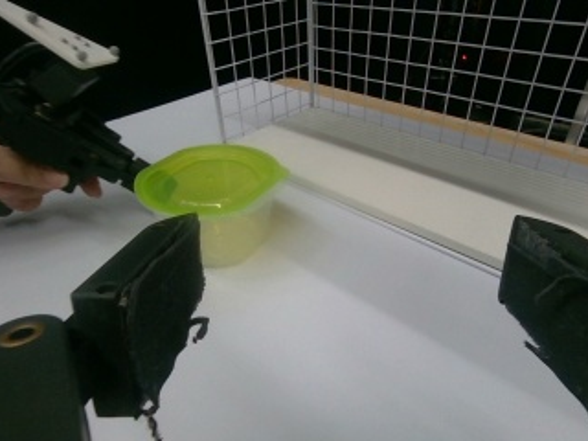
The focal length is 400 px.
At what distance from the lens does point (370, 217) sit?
1.149 feet

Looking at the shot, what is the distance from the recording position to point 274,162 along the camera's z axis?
1.109 feet

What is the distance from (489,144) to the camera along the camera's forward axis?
443 millimetres

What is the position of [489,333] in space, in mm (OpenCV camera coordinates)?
(125, 72, 247)

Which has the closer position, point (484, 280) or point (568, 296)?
point (568, 296)

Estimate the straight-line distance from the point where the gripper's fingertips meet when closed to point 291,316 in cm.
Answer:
16.7

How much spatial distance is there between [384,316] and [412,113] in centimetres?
37.9

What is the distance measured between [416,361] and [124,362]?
0.21 meters

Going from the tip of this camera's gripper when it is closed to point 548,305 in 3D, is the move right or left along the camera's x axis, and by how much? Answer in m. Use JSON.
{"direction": "right", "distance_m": 0.038}

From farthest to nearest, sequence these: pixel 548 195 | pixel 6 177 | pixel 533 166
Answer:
1. pixel 533 166
2. pixel 548 195
3. pixel 6 177

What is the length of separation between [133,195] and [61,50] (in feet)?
0.54

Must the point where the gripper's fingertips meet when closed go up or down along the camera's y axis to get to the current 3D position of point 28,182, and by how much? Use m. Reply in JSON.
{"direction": "up", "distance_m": 0.037}

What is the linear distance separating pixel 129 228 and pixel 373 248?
0.702ft

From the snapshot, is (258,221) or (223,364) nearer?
(223,364)

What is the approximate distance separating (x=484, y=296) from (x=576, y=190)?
6.45 inches

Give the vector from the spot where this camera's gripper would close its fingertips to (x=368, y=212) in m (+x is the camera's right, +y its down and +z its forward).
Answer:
(0.052, -0.016, 0.238)

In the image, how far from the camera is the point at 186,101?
623mm

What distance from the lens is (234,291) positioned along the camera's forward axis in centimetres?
29.1

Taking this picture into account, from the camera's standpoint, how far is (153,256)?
3.01 inches

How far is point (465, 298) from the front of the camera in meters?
0.27

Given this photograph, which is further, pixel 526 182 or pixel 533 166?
pixel 533 166

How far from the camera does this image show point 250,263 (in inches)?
12.33

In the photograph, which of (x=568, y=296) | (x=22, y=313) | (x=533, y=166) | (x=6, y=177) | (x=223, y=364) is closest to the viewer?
(x=568, y=296)

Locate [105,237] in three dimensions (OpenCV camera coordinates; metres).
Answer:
(-0.162, 0.015, 0.350)

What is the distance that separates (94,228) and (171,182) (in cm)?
8.5

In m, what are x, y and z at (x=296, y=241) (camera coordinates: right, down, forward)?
(0.003, 0.018, 0.333)

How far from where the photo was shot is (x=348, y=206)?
36.5 cm
